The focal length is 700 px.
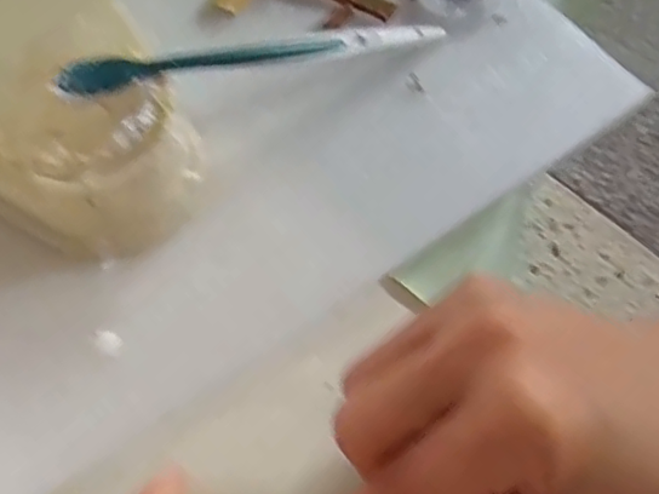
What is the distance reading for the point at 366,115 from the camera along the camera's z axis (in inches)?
12.75

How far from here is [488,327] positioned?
0.18 m

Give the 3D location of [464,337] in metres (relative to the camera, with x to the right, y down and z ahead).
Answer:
(0.035, 0.023, 0.181)

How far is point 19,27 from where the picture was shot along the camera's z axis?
0.880 feet

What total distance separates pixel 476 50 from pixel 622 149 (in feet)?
3.27

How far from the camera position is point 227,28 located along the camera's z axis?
0.35m

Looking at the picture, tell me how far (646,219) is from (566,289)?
0.20m

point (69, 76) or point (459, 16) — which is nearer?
point (69, 76)

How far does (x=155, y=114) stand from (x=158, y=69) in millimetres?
19

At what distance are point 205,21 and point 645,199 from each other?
1028 mm

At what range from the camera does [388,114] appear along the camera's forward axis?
328mm

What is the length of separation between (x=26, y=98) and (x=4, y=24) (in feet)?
0.09

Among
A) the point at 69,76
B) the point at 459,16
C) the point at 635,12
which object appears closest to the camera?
the point at 69,76

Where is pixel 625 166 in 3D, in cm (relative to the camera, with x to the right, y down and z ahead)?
(51.6, -14.0, 122.1)

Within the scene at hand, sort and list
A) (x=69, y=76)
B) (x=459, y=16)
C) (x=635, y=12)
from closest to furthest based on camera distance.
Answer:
(x=69, y=76), (x=459, y=16), (x=635, y=12)

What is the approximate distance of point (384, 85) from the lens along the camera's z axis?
0.33m

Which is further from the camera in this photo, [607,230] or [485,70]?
[607,230]

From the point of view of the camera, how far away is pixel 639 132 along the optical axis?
124.5 centimetres

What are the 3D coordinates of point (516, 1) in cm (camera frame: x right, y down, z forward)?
(9.7, -12.8, 36.5)

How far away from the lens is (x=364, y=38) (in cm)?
32.5

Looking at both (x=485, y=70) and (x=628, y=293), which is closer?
(x=485, y=70)

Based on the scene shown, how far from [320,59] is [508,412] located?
0.665ft

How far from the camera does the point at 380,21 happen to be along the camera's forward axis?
0.36 meters
